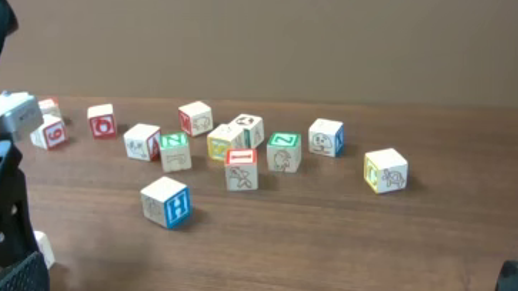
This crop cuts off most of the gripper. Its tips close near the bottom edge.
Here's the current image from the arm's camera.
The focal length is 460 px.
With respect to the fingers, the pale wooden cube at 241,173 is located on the left.
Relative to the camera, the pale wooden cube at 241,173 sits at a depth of 45.0cm.
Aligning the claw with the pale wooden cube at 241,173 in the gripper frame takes 3.1cm to the left and 16.9cm down.
